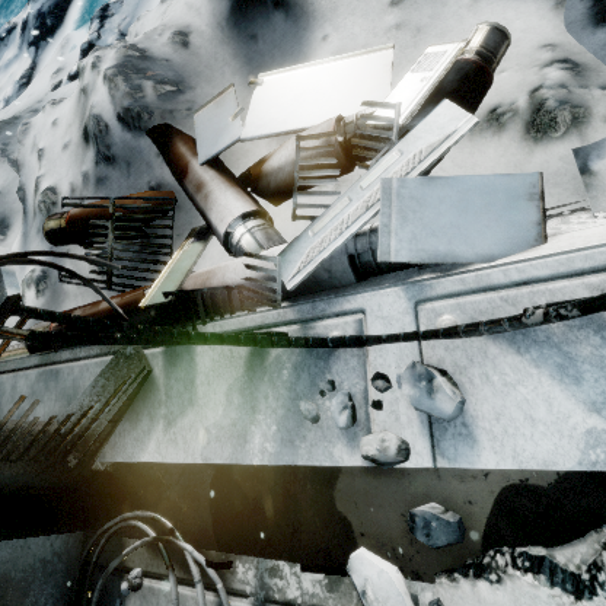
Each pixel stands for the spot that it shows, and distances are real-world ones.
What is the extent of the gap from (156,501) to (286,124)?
1.88 m

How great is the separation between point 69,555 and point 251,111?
2.36 meters

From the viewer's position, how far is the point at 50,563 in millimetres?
2085

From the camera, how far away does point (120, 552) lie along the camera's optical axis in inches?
82.4

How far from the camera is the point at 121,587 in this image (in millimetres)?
2008

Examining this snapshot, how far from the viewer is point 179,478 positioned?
6.65 feet

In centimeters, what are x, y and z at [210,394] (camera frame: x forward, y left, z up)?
(206, 41, -39)

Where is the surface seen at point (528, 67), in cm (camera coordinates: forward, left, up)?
(200, -97, 102)

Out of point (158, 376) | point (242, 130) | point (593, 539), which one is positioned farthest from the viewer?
point (242, 130)

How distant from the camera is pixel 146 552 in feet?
6.63

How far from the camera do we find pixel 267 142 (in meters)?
2.82

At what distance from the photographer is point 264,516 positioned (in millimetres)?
1783

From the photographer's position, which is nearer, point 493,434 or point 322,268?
point 493,434

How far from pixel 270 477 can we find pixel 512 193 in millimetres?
1336

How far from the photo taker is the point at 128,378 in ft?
7.14

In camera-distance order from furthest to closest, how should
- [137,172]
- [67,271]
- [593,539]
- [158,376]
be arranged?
[137,172]
[158,376]
[67,271]
[593,539]

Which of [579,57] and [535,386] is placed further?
[579,57]

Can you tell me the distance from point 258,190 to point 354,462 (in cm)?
140

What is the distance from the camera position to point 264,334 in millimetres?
1950

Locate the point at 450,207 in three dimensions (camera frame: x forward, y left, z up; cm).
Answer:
(168, -52, 35)

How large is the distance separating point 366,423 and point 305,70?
1902mm

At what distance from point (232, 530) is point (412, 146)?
1609mm

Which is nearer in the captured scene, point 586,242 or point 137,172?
point 586,242
